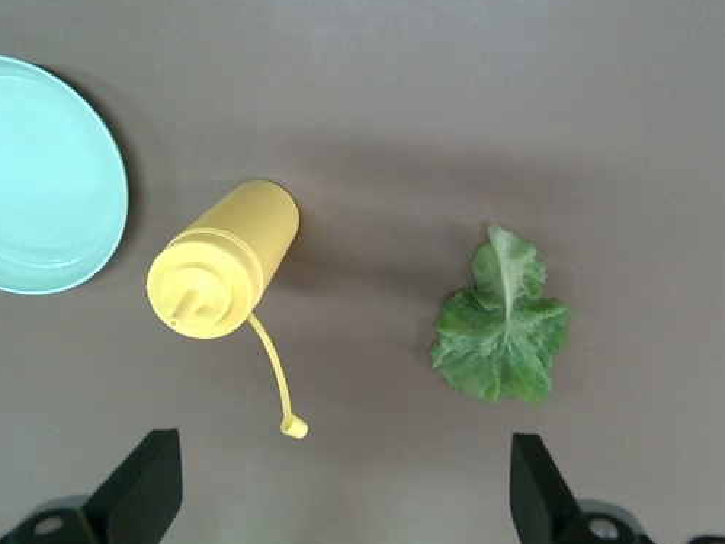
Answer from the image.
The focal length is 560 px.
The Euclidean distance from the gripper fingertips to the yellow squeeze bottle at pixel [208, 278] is 176 millimeters.
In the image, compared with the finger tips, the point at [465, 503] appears lower.
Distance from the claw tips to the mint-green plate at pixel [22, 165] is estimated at 445 millimeters.
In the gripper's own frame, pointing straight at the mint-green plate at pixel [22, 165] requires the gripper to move up.
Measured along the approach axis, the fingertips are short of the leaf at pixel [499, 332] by 314 millimeters.
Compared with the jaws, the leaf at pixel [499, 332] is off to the right.
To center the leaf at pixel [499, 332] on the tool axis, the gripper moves 108 millimeters to the right and 55 millimeters down.
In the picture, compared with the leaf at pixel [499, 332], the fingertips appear lower.
